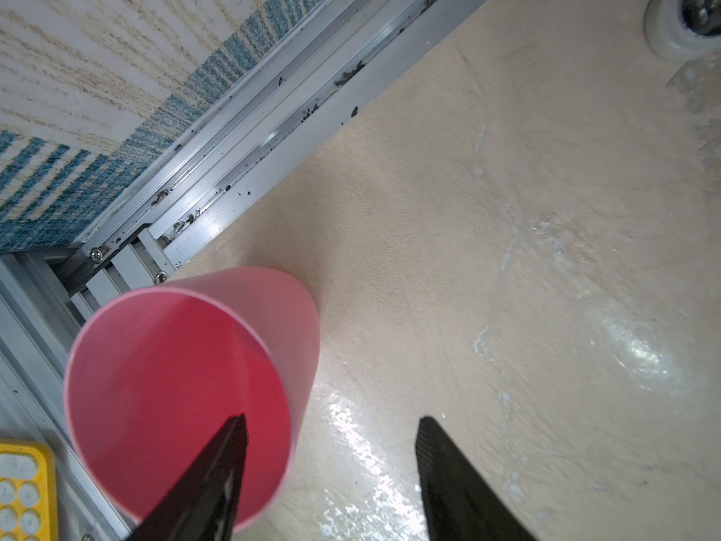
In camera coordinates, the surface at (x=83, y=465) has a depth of 10 centimeters.
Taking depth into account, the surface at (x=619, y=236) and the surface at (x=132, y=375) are 25 centimeters apart.
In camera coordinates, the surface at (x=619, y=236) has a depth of 18 centimeters.
